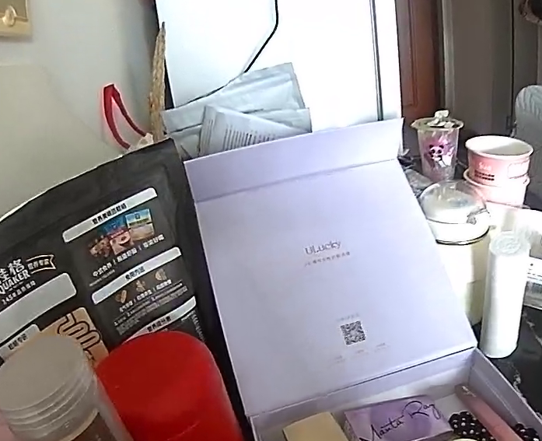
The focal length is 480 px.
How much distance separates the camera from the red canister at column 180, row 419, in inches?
Around 11.5 inches.
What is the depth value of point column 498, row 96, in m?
Around 3.005 meters.
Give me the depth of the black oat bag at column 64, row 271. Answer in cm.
Around 35.6 centimeters.
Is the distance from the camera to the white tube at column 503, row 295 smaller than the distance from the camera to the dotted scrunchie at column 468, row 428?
No.
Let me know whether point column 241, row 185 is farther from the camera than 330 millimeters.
Yes.
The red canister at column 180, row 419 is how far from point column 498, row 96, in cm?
Around 332.1 centimeters.
